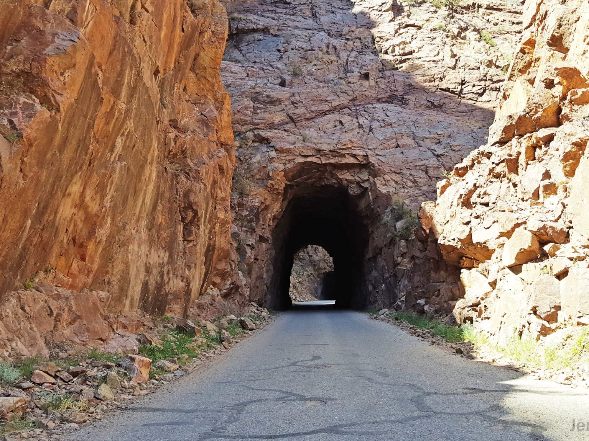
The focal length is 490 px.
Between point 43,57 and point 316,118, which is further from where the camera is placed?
point 316,118

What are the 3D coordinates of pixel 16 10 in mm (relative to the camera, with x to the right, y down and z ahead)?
(-3623, -2762, 6745)

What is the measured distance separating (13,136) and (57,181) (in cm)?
134

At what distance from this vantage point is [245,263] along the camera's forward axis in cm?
2359

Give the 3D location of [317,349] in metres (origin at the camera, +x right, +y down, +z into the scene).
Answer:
(0.54, 2.99, 11.36)

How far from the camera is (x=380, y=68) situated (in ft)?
101

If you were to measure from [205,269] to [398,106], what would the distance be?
1764cm

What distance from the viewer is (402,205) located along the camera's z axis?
24622 mm

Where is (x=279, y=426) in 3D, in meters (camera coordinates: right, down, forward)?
(-0.15, 2.18, 5.21)

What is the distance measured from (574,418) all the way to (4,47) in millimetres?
8257

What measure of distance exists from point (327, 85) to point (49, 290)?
24.3 metres

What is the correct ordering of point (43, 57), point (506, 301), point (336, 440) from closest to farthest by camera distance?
point (336, 440), point (43, 57), point (506, 301)

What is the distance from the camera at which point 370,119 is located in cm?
2849

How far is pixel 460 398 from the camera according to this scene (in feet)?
20.6

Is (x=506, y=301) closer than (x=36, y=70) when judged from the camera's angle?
No

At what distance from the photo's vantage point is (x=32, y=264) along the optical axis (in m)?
7.62

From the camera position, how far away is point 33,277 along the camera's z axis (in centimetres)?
771

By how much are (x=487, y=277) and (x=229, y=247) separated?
10152 mm

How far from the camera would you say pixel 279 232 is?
30.4 meters

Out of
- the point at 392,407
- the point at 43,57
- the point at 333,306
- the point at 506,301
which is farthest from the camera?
the point at 333,306

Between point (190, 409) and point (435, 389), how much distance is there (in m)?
3.35

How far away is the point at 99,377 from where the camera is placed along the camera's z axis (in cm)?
696
